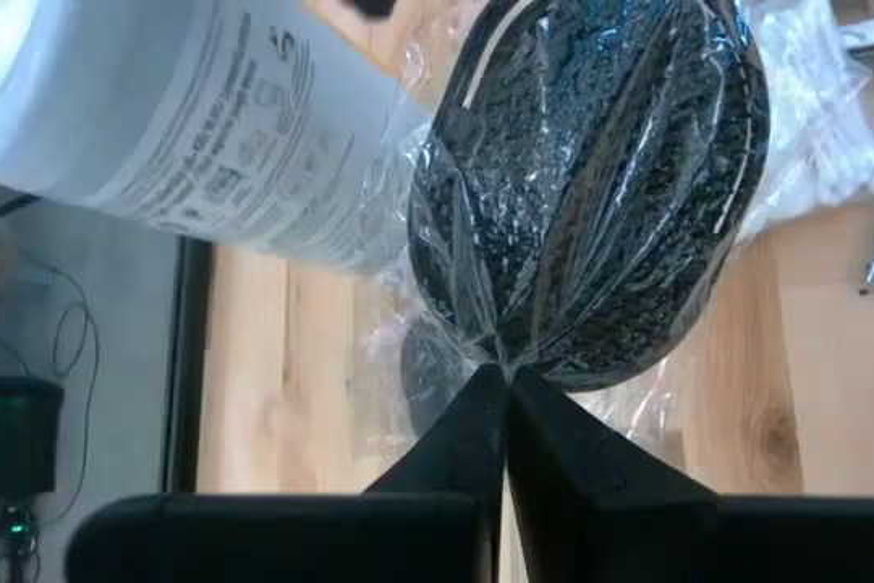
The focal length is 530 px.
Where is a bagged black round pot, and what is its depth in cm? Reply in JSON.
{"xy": [589, 167], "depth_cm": 10.7}
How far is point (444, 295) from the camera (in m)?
0.112
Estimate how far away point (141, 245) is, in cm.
222.6
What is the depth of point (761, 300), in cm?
22.4
